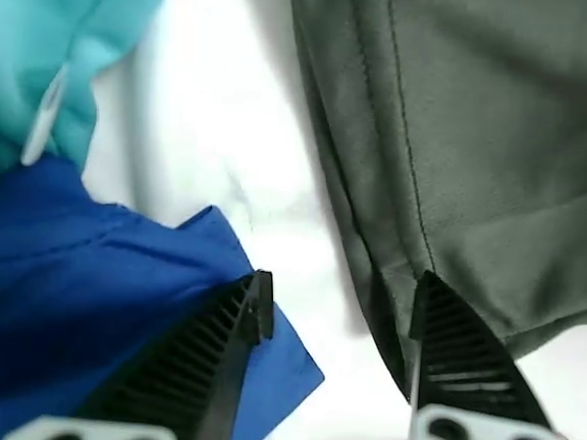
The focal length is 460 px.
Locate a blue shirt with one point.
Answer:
(69, 301)

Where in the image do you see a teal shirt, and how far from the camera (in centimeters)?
[39,58], 8.5 centimeters

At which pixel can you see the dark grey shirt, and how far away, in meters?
[476,129], 0.125 meters

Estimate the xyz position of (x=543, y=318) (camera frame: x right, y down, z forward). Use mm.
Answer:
(86, 34, 163)

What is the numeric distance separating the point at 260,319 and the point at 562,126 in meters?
0.097

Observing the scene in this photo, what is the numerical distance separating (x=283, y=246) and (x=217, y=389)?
52 millimetres

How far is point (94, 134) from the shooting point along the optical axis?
10.5cm

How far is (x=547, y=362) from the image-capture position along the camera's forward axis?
189 mm

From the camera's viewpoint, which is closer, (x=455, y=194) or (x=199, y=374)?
(x=199, y=374)

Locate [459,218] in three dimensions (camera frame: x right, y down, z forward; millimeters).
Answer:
(49, 0, 140)

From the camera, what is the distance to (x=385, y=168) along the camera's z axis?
0.409 feet

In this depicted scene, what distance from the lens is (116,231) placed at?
9.8cm

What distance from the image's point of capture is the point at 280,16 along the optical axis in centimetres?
9.8

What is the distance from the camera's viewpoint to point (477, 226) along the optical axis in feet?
0.471

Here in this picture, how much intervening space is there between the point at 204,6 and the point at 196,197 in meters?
0.046

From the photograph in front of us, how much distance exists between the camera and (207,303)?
11.2 centimetres

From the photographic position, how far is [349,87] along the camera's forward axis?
0.362 feet

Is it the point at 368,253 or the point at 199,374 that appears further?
the point at 368,253

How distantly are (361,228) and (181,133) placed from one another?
0.189ft

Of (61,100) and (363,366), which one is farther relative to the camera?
(363,366)
